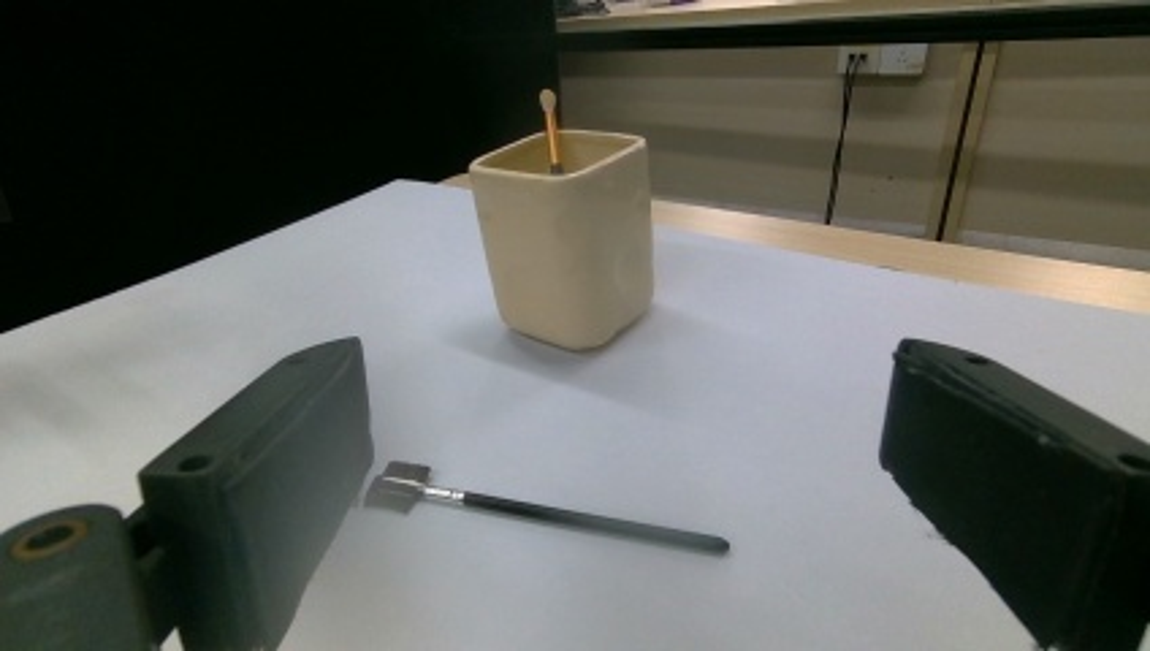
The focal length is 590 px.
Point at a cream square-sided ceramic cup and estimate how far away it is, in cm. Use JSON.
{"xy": [565, 223], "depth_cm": 30.4}
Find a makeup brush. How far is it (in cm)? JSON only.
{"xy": [549, 104], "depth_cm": 36.8}
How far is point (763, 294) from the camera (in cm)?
39.1
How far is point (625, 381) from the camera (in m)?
0.33
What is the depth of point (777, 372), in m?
0.32
